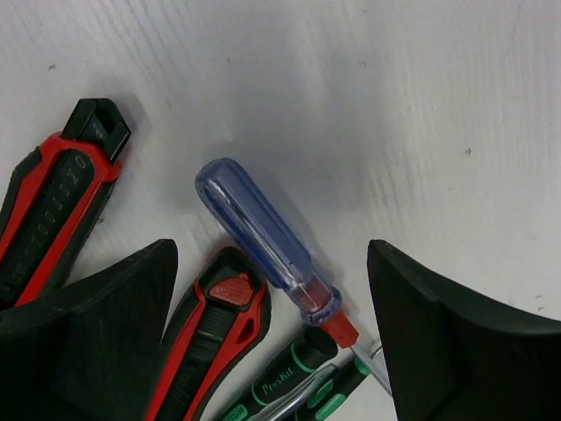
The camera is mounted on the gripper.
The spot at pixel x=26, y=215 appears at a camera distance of 14.7 centimetres.
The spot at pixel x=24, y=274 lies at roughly 15.7 centimetres from the camera.
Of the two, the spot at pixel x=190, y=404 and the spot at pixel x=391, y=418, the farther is the spot at pixel x=391, y=418.
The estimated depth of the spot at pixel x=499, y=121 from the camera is 15.2 centimetres.
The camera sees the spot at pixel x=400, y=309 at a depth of 10.5 centimetres.
